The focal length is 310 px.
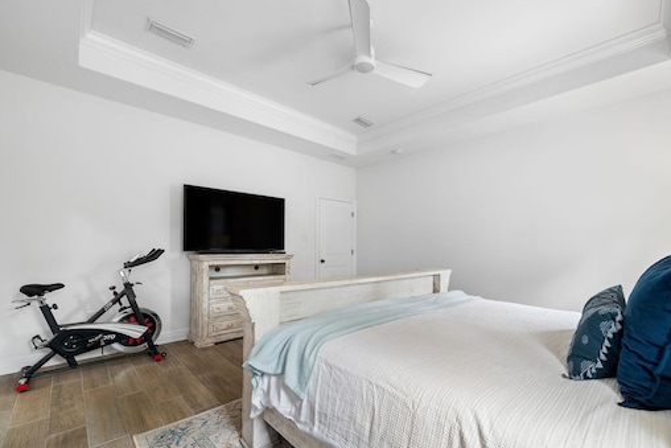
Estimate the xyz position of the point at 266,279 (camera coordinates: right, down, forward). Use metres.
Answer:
(-0.82, 0.70, 3.77)

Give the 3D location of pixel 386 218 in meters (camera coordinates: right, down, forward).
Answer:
(0.86, -0.06, 4.98)

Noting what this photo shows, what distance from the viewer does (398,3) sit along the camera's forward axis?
2248mm

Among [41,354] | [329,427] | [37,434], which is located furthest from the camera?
[41,354]

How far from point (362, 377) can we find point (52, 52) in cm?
327

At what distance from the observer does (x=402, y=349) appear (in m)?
1.29

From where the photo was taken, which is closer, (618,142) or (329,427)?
(329,427)

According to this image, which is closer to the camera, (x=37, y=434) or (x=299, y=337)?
(x=299, y=337)

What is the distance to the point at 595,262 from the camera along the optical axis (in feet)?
9.46

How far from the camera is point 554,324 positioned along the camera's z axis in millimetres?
1712

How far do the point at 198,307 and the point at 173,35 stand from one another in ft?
8.28

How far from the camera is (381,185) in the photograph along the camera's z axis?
5.09 m

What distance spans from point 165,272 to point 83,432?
73.6 inches

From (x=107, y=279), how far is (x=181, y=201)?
107 cm

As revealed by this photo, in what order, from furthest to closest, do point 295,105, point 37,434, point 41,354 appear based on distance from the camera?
1. point 295,105
2. point 41,354
3. point 37,434

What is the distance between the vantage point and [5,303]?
280 cm

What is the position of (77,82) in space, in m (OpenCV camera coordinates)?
(-2.26, -1.23, 3.02)

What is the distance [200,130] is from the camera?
3859 millimetres

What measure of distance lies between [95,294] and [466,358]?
3.50m

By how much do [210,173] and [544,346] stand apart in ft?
12.4

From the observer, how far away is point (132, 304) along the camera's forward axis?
3.03m

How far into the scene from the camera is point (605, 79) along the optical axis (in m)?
2.53

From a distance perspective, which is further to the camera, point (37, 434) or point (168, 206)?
point (168, 206)
